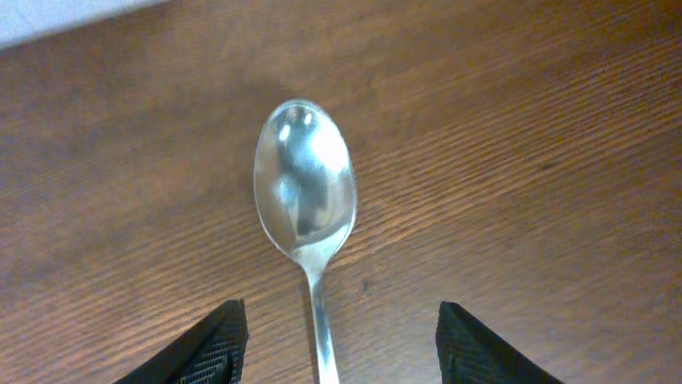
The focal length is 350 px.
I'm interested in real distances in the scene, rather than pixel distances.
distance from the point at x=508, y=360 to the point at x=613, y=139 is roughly sixteen centimetres
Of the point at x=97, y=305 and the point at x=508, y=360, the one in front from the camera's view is the point at x=508, y=360.
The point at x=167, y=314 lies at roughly fourteen centimetres from the camera.
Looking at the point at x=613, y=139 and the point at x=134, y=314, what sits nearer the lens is the point at x=134, y=314.
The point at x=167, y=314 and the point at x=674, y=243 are twenty-three centimetres apart.
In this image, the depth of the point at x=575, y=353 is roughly fifteen centimetres.
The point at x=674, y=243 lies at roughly sixteen centimetres from the camera.
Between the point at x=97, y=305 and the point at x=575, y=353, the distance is twenty centimetres.
